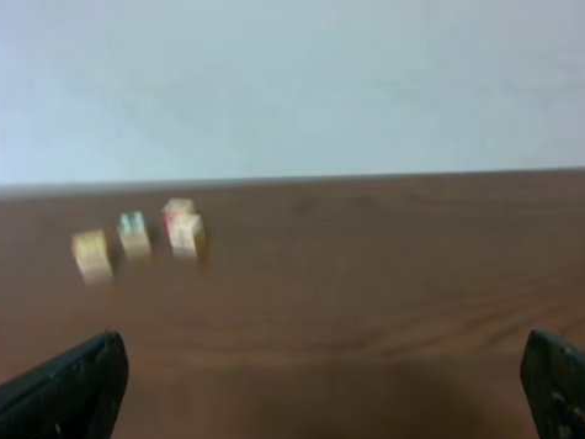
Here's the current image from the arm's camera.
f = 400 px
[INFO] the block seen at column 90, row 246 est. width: 3.3 centimetres
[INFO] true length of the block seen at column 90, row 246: 5.3 centimetres
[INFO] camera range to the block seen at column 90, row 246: 42.7 centimetres
